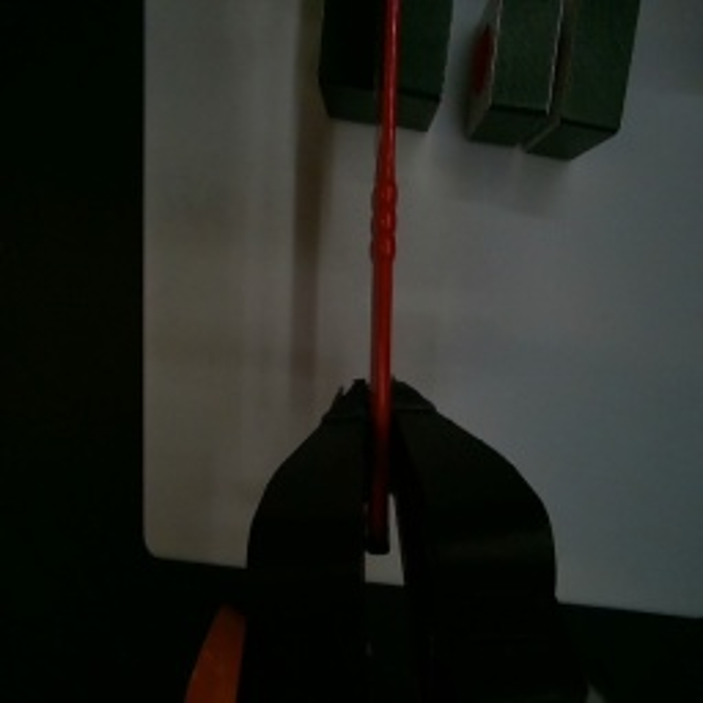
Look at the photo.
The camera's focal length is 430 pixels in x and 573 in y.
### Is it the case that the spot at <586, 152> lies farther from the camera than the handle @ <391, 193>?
yep

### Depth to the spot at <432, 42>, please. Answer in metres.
Roughly 0.140 metres.

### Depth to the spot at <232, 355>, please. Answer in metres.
0.191 metres or so.

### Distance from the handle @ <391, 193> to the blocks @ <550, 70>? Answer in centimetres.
About 7.4 centimetres.

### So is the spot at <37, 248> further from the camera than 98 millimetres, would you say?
yep

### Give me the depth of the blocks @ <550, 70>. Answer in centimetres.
Close to 14.0 centimetres.

